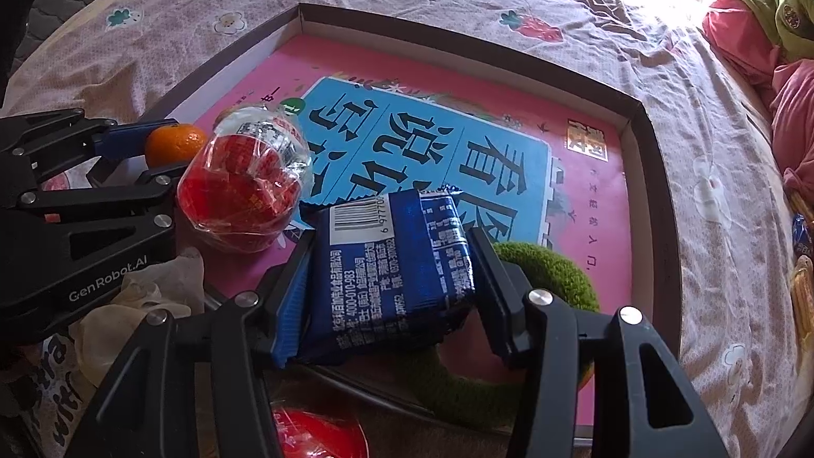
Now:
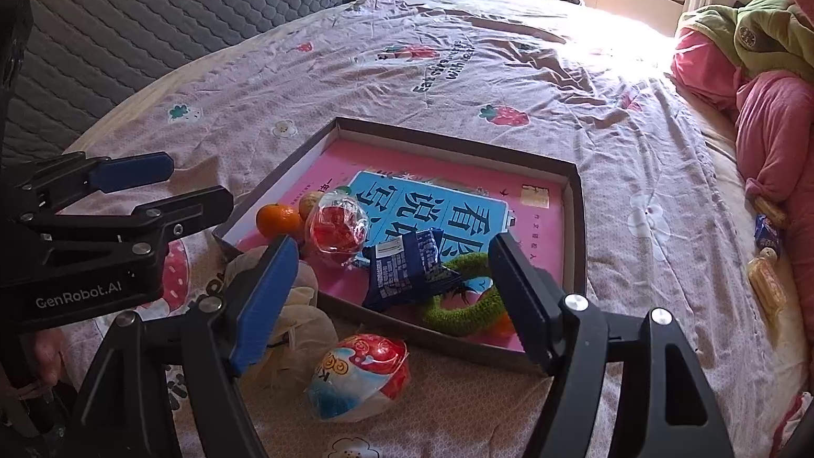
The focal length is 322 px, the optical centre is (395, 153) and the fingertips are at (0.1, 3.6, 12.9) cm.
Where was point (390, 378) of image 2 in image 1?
out of view
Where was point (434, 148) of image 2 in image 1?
[439, 51]
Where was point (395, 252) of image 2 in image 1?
[374, 236]
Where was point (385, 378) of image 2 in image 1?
out of view
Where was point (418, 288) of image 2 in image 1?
[420, 332]
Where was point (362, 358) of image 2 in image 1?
out of view
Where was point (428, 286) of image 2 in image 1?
[440, 325]
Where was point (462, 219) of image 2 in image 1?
[483, 165]
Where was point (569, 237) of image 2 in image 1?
[638, 211]
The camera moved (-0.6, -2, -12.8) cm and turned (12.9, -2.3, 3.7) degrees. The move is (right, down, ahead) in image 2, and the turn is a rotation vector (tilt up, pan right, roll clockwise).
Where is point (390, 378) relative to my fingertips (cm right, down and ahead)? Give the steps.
Same point in image 1: out of view, so can't triangulate
Depth by eye: about 14.5 cm
Right of the camera: about -0.3 cm
Down from the camera: about 12.3 cm
Offset = (right, down, depth) - fingertips = (-0.3, 12.3, 14.5) - (0.1, 3.6, 12.9) = (-0.4, 8.7, 1.6) cm
Between the fingers? no
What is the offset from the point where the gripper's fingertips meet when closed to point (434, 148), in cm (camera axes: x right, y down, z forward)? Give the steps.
Same point in image 1: (439, 51)
Lens distortion: too large to triangulate
Depth by eye: about 38.1 cm
Right of the camera = (x - centre x) * depth / focal length = (434 - 395) * 38.1 / 322 = 4.6 cm
Down from the camera = (y - centre y) * depth / focal length = (148 - 153) * 38.1 / 322 = -0.6 cm
Offset = (right, down, depth) - fingertips = (4.6, -0.6, 38.1) - (0.1, 3.6, 12.9) = (4.5, -4.2, 25.2) cm
Between the fingers? no
